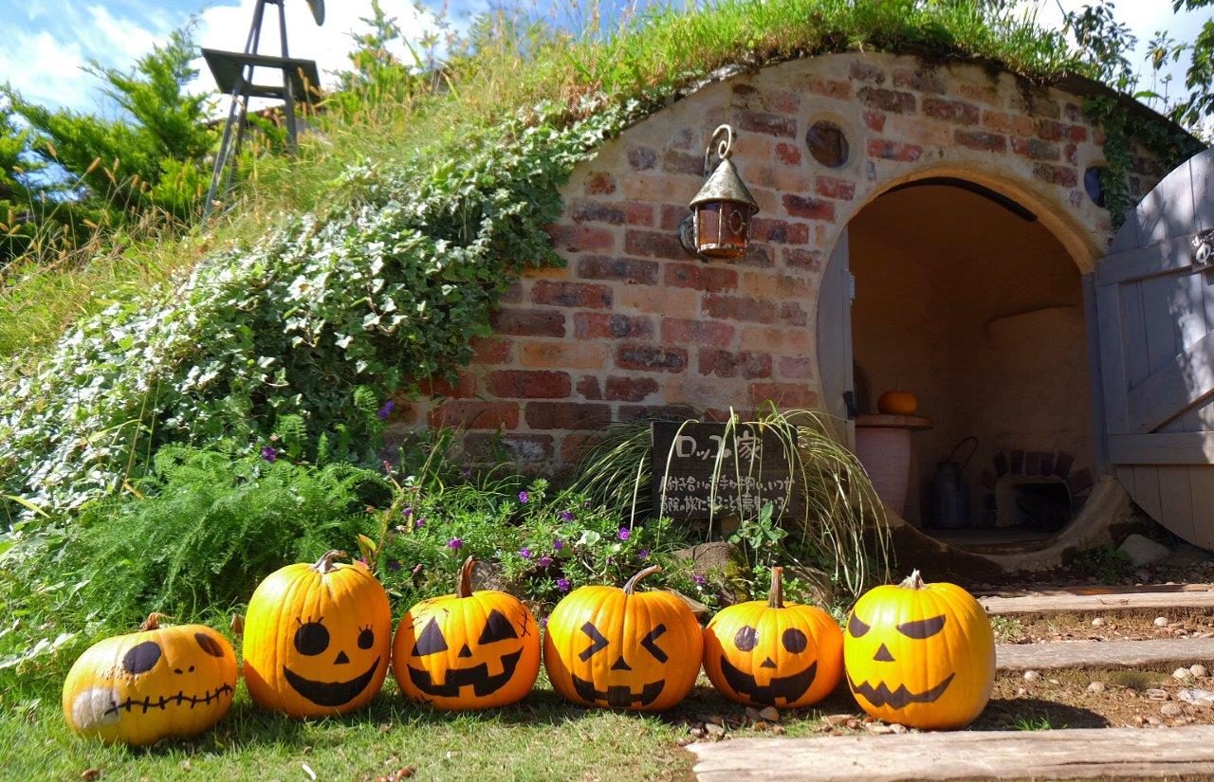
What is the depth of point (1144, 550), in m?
5.262
